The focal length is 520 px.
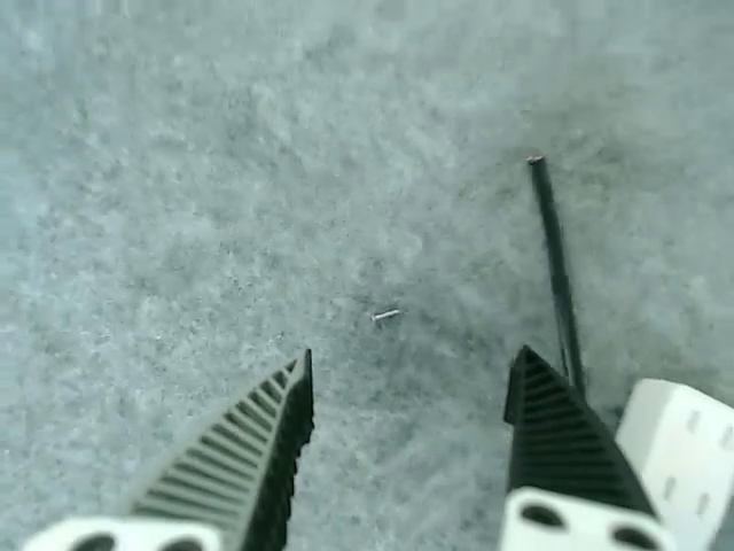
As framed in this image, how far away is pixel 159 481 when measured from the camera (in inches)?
3.24

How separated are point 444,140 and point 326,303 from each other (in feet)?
0.220

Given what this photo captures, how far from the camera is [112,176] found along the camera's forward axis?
6.36 inches

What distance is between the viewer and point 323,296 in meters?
0.167

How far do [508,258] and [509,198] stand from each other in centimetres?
2.1

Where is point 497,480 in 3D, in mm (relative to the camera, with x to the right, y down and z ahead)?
(44, 68, 171)

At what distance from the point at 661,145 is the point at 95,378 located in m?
0.202

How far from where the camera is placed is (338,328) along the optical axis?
0.167 meters

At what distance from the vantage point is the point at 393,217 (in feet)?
0.559

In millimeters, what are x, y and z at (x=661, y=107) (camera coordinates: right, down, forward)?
(104, -59, 183)

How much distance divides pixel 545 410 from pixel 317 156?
0.353ft

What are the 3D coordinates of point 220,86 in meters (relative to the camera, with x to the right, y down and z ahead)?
(-0.046, -0.060, 0.166)

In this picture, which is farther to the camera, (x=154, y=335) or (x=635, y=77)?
(x=635, y=77)

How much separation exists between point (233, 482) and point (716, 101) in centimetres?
20.3

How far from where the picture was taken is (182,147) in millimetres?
164

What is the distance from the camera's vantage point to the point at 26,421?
0.513 feet

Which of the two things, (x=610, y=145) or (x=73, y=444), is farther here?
(x=610, y=145)

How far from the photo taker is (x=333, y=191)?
169 millimetres

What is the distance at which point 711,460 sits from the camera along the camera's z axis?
158mm

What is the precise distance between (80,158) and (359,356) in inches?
4.19
